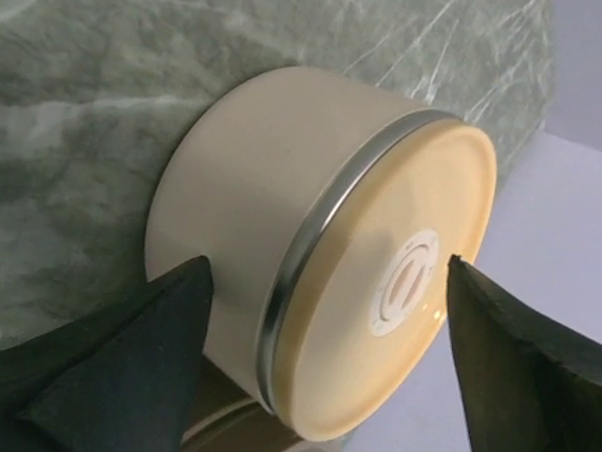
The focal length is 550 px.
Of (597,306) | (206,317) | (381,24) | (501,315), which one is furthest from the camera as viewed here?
(597,306)

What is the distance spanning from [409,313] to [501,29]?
21.9 centimetres

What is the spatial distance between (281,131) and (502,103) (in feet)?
0.91

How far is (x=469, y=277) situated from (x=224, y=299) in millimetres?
69

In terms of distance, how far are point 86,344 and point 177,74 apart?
3.90 inches

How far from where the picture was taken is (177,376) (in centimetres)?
12.3

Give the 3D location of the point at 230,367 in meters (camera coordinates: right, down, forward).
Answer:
(-0.021, 0.042, 0.167)

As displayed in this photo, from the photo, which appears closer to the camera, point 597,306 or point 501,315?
point 501,315

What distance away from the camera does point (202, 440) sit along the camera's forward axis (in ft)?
0.58

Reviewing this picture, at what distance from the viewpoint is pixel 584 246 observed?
475mm

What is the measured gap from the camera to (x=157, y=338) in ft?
0.36

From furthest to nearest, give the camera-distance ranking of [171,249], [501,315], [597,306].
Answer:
[597,306]
[171,249]
[501,315]

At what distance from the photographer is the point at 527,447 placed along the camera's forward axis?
79 millimetres

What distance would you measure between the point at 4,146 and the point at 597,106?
45.8cm

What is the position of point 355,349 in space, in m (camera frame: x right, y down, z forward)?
(0.017, 0.039, 0.174)

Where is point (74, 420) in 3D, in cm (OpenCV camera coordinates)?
(-3.1, 2.7, 7.9)

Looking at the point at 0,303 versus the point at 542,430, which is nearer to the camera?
the point at 542,430

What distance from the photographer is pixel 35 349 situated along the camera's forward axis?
0.290 ft

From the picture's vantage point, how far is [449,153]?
0.17 meters

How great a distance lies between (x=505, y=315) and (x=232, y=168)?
8.9cm

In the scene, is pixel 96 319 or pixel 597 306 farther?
pixel 597 306

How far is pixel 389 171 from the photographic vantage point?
14.6 cm

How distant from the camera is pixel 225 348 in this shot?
161 mm
